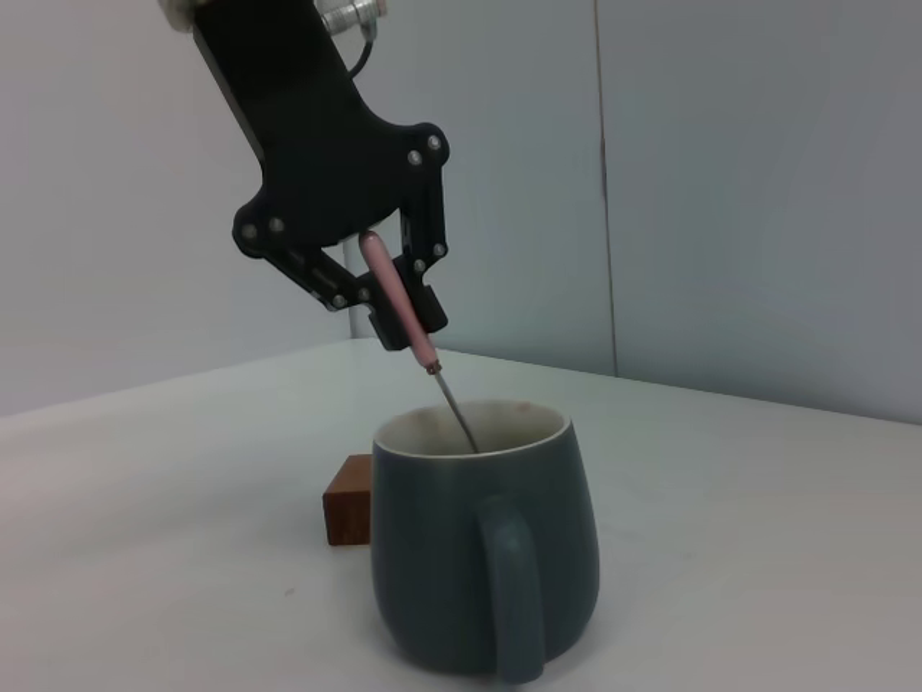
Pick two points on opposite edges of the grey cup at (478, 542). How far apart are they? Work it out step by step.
Actual size: about 8.7 cm
Opposite edges: (370, 542), (597, 542)
Apparent size = 597 - 370 = 227 px
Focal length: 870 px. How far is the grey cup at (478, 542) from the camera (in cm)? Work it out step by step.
Distance from the camera = focal length * actual size / apparent size = 870 * 8.7 / 227 = 33.3 cm
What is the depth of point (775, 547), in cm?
42.1
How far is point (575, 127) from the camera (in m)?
0.75
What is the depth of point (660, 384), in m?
0.74
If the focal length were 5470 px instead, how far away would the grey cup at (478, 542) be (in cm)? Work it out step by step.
Distance from the camera = focal length * actual size / apparent size = 5470 * 8.7 / 227 = 209.6 cm
